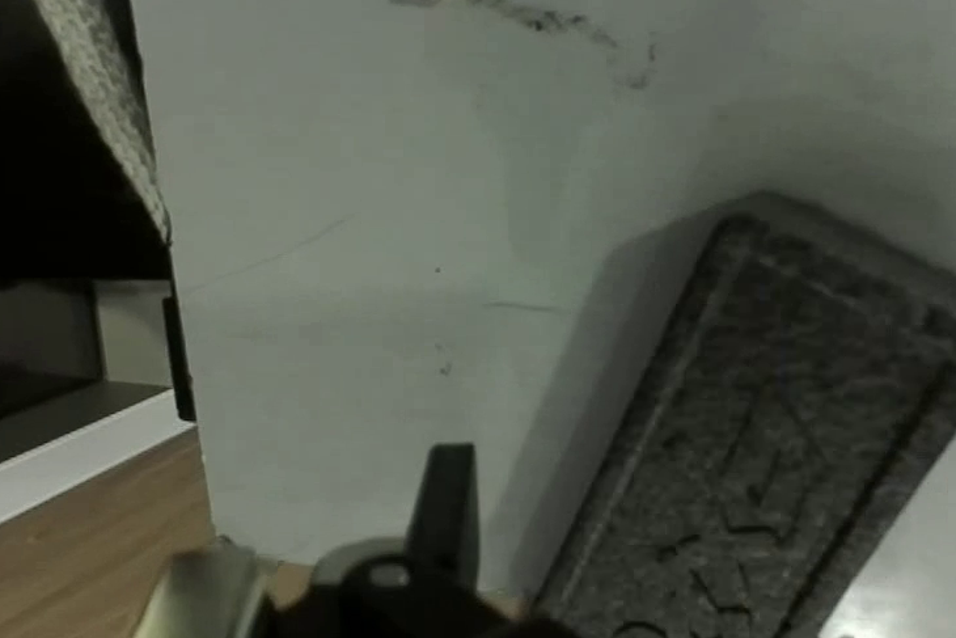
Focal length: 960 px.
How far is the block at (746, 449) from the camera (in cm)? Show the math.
Actual size ≈ 5.0 cm
Edge pixels: (634, 393), (892, 522)
Size in pixels = √((892 − 634)² + (522 − 393)²) = 288 px
Depth = focal length × actual size / size in pixels = 960 × 5.0 / 288 = 16.7 cm
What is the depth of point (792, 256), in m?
0.16
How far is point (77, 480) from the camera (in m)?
1.03
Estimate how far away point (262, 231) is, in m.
0.22
